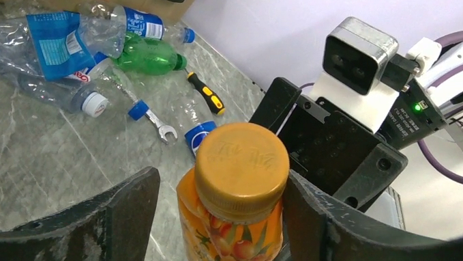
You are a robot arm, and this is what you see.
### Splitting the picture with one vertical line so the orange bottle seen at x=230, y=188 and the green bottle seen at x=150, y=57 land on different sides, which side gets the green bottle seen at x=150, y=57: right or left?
left

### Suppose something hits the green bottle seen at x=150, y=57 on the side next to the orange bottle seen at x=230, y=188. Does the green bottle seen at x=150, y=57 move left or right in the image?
left

